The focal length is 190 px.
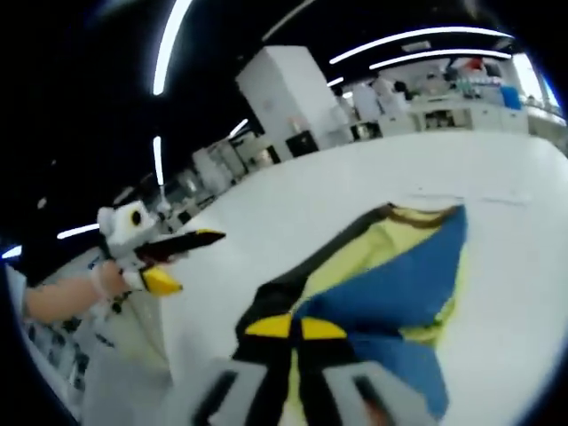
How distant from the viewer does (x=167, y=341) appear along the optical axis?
0.291 metres

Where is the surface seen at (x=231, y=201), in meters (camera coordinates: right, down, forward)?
(-0.388, -0.169, 1.140)

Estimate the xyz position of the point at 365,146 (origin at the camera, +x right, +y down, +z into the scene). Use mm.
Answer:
(367, -408, 818)

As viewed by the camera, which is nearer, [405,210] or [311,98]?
[405,210]

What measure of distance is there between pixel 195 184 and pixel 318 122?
4194 millimetres

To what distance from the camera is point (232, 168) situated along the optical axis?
5.387 metres

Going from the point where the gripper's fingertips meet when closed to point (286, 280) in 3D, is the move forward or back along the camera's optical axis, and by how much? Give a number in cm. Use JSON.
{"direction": "forward", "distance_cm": 15.1}

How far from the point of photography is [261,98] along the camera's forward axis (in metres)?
2.481

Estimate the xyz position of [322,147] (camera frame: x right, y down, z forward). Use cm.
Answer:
(44.8, -117.8, 251.6)

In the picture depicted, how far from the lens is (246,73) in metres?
2.244

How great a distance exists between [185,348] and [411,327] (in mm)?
364

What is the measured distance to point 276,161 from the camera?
3.249 metres

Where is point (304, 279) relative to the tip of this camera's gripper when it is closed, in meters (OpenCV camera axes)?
(0.008, 0.020, 0.142)

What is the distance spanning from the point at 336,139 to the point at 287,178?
2.030 meters

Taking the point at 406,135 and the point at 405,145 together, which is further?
the point at 406,135

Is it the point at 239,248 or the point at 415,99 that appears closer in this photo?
the point at 239,248

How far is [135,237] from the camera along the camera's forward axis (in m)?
0.201

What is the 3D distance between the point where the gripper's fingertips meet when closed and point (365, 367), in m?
0.078

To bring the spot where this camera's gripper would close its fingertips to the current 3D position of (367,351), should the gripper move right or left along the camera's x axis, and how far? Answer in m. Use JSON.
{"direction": "right", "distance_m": 0.057}

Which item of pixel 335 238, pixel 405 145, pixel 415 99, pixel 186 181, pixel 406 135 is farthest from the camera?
pixel 186 181

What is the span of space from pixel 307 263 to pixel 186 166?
5832 millimetres

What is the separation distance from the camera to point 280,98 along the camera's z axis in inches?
90.29

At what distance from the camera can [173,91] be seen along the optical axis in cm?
226.7

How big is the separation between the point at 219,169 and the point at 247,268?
5.635 meters

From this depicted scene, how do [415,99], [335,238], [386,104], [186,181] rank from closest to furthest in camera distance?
[335,238] < [386,104] < [415,99] < [186,181]

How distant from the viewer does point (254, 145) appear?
16.224 feet

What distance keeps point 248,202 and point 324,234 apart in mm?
612
